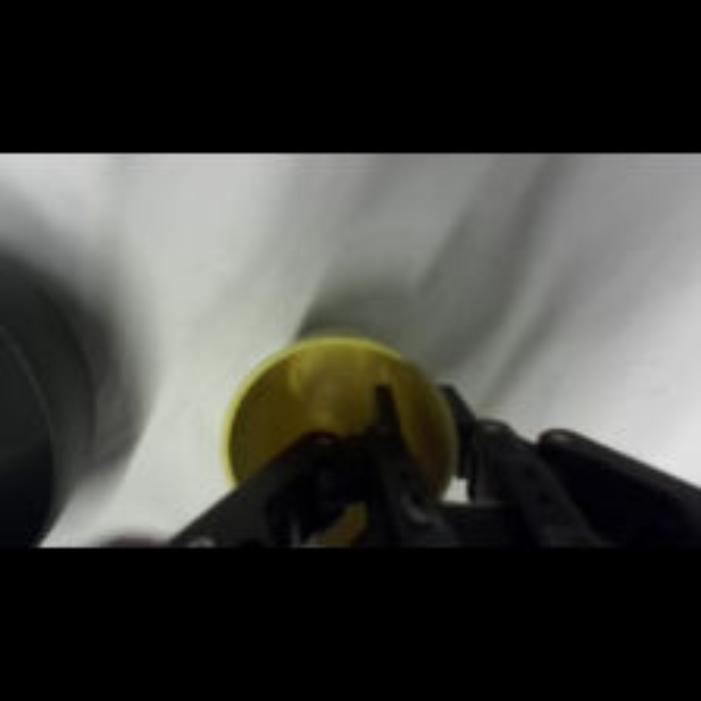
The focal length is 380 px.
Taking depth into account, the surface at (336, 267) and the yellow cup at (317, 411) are 73 mm apart.
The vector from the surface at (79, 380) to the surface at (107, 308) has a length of 38 mm.
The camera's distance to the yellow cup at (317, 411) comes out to 192 mm.
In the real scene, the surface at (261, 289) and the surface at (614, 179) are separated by 175 mm, point to point.
